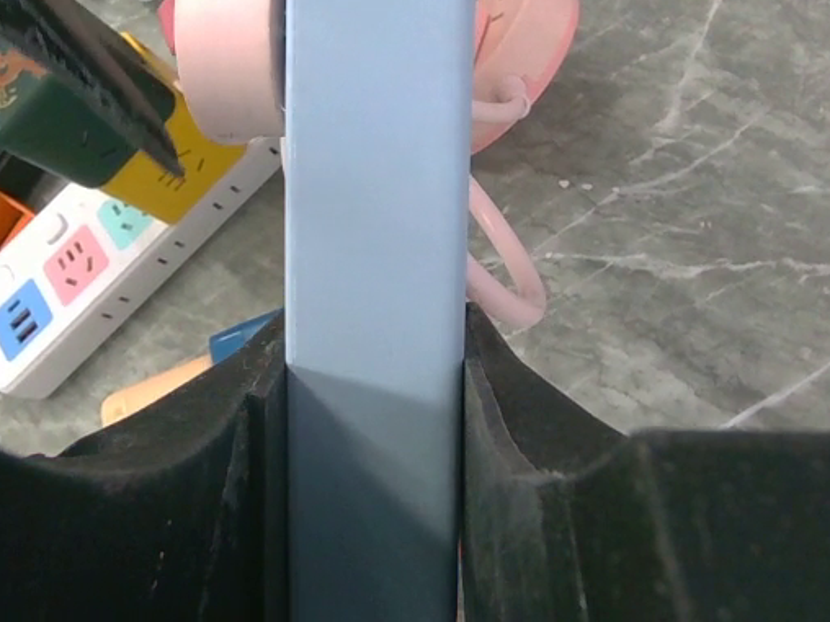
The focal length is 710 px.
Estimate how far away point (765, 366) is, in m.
0.279
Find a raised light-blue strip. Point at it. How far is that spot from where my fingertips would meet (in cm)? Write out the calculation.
Where the fingertips would meet: pixel (385, 316), depth ≈ 14.9 cm
Raised light-blue strip: pixel (378, 84), depth ≈ 10.0 cm
Forward = object depth - fingertip depth = 10.0 - 14.9 = -4.9 cm
Right of the fingertips ≈ 0.1 cm
Down from the fingertips ≈ -3.9 cm
Distance = √(forward² + right² + down²) = √((-4.9)² + 0.1² + (-3.9)²) = 6.3 cm
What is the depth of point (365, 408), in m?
0.105
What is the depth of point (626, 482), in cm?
3.6
